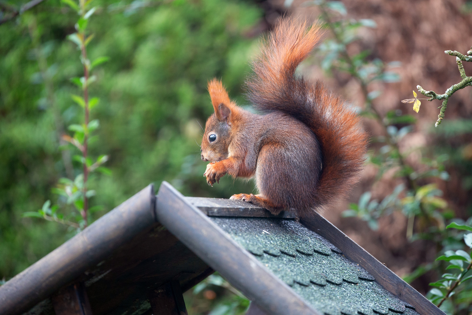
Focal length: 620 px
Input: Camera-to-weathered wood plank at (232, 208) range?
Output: 68.7 centimeters
